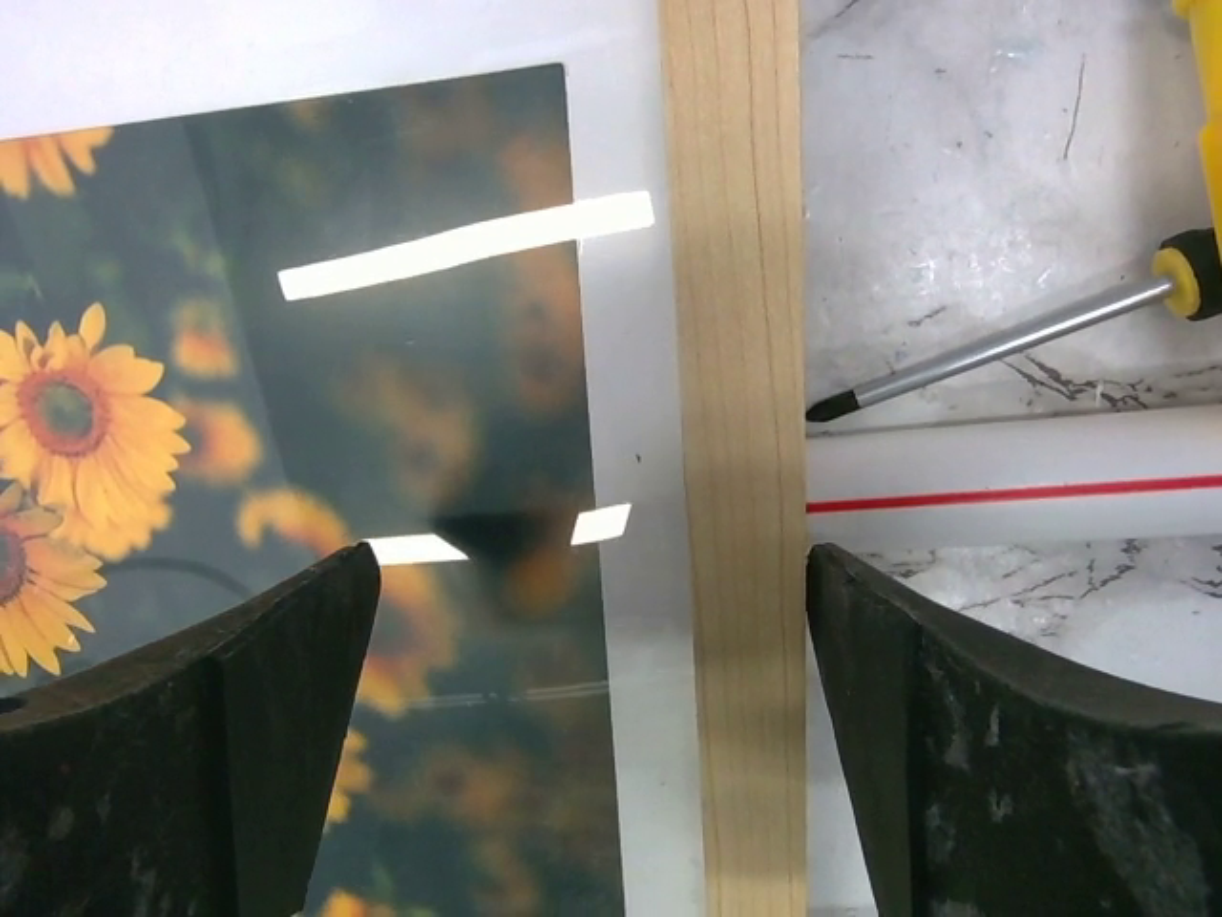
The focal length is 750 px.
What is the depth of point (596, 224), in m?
0.157
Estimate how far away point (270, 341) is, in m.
0.170
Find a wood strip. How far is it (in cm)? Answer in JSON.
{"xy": [732, 48], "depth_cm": 12.8}
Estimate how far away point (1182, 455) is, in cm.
13.5
